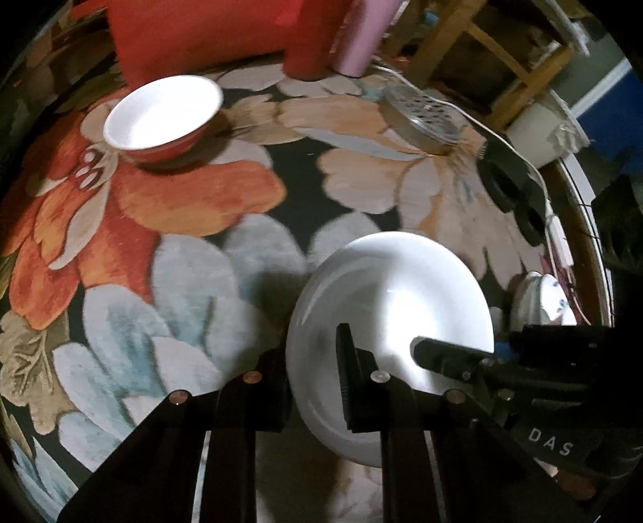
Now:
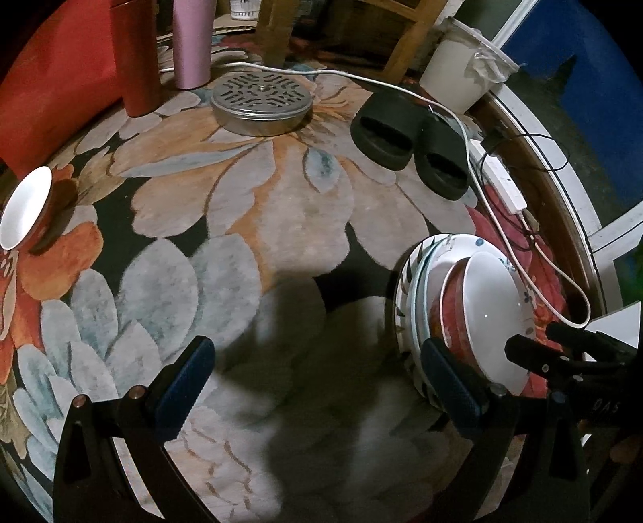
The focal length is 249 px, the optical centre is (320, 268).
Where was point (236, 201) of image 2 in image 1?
[419, 202]
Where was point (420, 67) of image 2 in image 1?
[511, 120]
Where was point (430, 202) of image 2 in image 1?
[522, 244]
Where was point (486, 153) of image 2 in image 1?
[553, 213]
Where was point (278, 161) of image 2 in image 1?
[440, 178]
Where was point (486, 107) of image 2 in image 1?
[553, 169]
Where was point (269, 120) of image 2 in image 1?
[436, 140]
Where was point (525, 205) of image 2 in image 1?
[572, 263]
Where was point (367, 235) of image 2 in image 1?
[494, 260]
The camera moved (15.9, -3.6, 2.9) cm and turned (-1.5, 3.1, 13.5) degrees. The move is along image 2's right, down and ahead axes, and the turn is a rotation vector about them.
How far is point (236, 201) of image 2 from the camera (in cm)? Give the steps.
Same point in image 1: (419, 202)
Lens distortion: too large to triangulate
Depth: about 23.2 cm
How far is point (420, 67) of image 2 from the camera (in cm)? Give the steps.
Same point in image 1: (511, 120)
Lens distortion: too large to triangulate
Depth: about 51.8 cm
